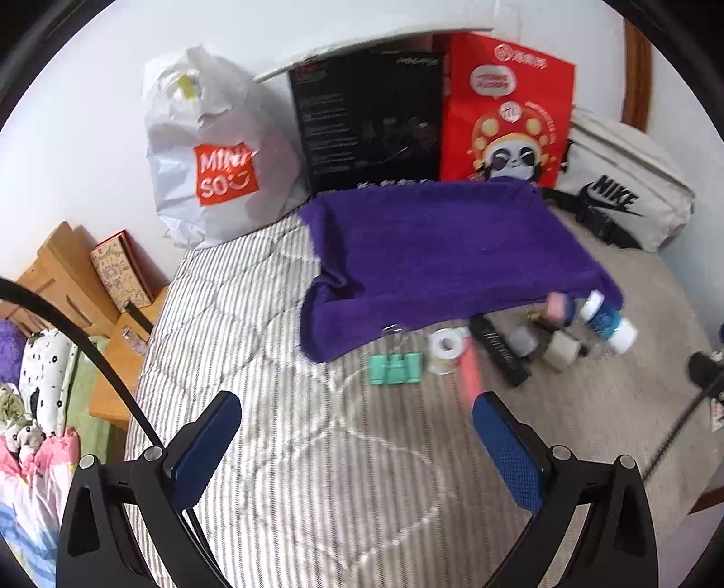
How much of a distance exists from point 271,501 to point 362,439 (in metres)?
0.092

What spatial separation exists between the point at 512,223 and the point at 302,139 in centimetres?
32.7

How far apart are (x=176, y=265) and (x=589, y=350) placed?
0.834m

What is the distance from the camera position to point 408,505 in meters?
0.167

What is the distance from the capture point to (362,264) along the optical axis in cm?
31.8

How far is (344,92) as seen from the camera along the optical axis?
0.940 ft

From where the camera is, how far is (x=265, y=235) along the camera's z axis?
1.292 feet

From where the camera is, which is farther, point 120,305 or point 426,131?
point 120,305

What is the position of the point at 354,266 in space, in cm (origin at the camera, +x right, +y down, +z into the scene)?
(-0.4, -5.4, 31.8)

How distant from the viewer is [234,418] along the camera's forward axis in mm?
95

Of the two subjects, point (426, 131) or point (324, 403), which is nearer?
point (324, 403)

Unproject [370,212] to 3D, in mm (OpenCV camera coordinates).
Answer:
(19, -142, 373)

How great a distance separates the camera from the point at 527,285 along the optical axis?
237 mm

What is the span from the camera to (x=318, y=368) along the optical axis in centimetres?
24.9

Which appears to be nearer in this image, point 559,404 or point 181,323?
point 559,404

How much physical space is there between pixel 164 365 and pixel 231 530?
20.5 centimetres

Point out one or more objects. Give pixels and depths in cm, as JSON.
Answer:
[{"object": "binder clip", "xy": [397, 369], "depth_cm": 23.0}, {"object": "wooden bedside stand", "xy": [122, 371], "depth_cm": 52.4}]

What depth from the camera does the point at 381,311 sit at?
249 mm
